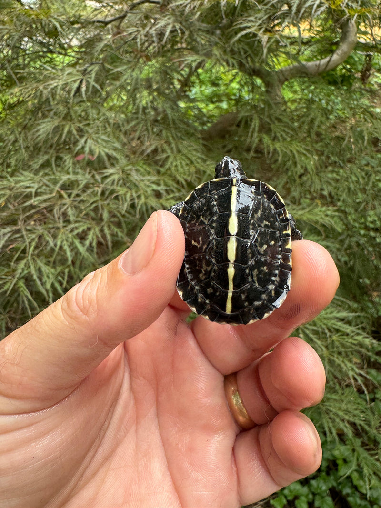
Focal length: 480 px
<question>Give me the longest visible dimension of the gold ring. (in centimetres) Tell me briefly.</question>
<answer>I make the gold ring about 2.1 cm.</answer>
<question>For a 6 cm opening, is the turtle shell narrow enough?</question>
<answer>Yes</answer>
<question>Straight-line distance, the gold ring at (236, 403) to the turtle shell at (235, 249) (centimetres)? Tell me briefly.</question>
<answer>I'd say 5.7 cm.</answer>
